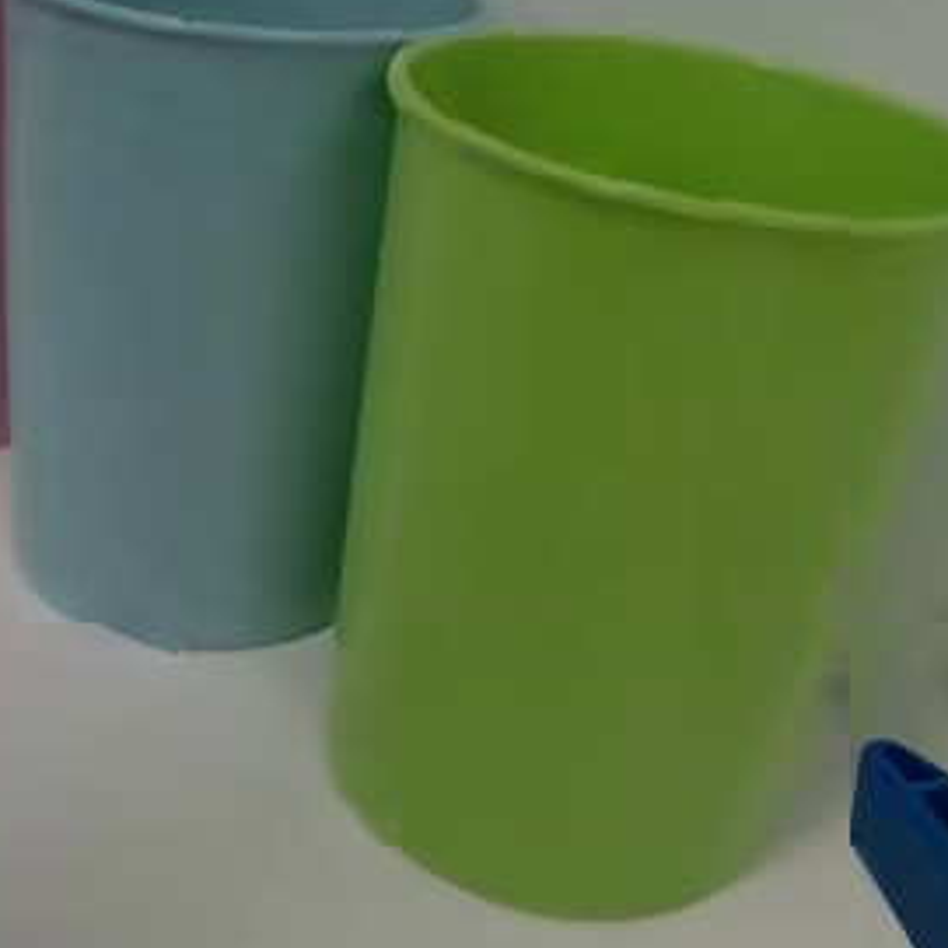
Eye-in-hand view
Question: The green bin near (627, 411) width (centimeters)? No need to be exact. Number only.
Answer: 14

